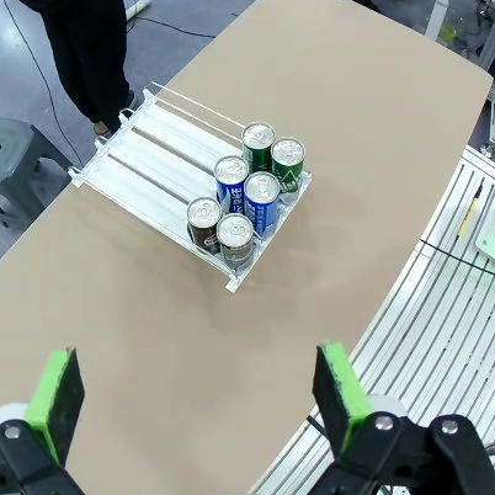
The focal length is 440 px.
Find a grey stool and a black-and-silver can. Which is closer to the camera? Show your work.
Grey stool: at (9, 145), depth ≈ 149.2 cm
Black-and-silver can: at (234, 230), depth ≈ 62.3 cm
Comparison: 62.3 < 149.2
Closer to the camera: black-and-silver can
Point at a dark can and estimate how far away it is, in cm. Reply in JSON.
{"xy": [203, 212], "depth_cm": 64.1}
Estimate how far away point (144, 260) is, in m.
0.754
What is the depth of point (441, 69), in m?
0.863
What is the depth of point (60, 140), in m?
2.037
